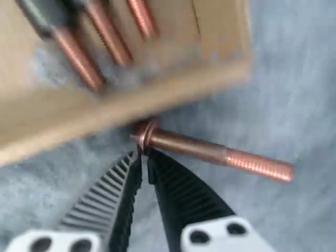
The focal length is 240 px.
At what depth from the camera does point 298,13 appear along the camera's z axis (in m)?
0.149

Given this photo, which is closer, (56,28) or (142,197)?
(56,28)

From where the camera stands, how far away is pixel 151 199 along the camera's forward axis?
0.161 meters

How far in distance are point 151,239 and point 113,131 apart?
9.1 cm

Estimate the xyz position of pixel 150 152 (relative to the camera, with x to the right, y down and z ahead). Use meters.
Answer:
(-0.009, 0.013, 0.124)

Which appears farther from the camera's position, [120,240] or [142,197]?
[142,197]

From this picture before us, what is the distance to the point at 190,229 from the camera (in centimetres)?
7.4

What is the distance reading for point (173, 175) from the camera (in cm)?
10.7

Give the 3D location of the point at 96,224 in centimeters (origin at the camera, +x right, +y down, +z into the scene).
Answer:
(-2.4, 3.3, 8.1)

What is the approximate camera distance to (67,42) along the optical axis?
10.9 cm

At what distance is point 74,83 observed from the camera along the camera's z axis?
0.124 meters

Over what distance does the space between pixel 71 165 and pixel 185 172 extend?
6.7cm

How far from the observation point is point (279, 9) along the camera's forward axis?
5.75 inches

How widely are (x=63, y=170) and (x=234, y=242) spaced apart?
0.331 ft

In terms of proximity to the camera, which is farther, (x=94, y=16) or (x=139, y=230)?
(x=139, y=230)

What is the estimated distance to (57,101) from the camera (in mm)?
124

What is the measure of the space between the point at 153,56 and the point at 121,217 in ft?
0.276
